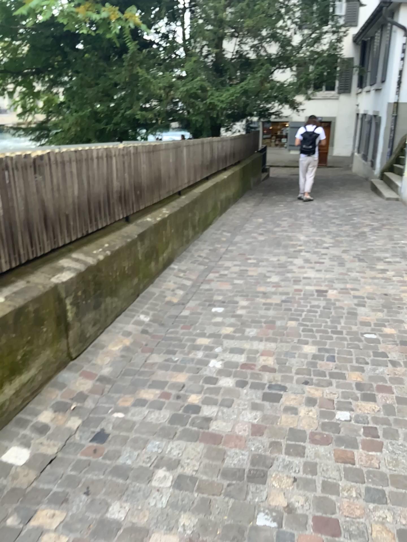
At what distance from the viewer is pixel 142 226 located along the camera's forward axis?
13.6ft

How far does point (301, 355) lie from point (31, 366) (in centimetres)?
163

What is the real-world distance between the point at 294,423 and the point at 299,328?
3.88 ft

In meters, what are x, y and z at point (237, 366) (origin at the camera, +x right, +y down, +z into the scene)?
(0.22, 0.63, 2.82)

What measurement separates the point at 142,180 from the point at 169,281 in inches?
40.5

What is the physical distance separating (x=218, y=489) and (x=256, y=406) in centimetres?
62

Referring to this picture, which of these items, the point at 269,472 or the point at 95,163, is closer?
the point at 269,472

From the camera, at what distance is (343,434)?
214cm

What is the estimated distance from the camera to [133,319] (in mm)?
3562

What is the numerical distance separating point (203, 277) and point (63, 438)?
2.62m

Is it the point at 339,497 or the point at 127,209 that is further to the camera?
the point at 127,209

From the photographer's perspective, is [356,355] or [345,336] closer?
[356,355]

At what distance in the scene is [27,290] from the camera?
2404 mm

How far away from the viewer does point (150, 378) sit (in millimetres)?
2695

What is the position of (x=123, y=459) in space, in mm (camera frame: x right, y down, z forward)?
(-356, 870, 2020)

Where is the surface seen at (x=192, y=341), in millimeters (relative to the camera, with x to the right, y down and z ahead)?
(-69, 535, 3182)

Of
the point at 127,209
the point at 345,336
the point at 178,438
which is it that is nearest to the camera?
the point at 178,438

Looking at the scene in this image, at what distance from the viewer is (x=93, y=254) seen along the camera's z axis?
3.14 meters

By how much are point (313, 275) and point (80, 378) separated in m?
2.73

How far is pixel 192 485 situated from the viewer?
1859mm

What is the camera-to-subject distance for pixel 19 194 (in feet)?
7.88

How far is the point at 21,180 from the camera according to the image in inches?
95.6

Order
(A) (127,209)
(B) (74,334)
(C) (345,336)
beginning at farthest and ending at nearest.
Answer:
(A) (127,209)
(C) (345,336)
(B) (74,334)
